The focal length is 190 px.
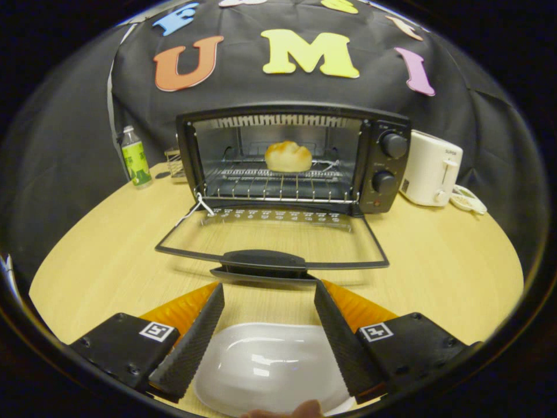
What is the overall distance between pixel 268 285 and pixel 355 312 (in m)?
0.121

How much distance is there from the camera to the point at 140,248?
236mm

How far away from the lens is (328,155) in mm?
422

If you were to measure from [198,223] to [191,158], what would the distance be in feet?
0.398

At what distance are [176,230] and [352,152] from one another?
309 mm

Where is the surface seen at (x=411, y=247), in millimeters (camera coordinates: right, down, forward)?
(204, 63, 232)

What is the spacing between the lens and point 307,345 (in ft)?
0.409

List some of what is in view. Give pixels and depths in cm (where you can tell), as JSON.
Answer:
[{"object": "bench", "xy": [434, 261]}, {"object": "white plate", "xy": [266, 371]}, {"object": "wire rack", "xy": [272, 180]}, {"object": "green-labelled bottle", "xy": [136, 157], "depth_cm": 38.1}, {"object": "white toaster", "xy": [431, 168]}]

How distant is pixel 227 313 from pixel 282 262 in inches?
3.44

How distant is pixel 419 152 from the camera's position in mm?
279

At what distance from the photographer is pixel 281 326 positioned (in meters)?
0.144

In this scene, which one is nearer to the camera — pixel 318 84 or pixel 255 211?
pixel 255 211

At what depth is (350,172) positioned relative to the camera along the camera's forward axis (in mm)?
281

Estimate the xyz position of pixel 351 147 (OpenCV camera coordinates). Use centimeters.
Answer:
(11.2, -10.8, 26.2)

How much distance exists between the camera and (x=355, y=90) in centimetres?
50.5

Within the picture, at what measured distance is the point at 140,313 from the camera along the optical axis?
0.141 meters

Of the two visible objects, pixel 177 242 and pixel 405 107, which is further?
pixel 405 107

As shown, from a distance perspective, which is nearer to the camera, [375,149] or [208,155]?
[375,149]
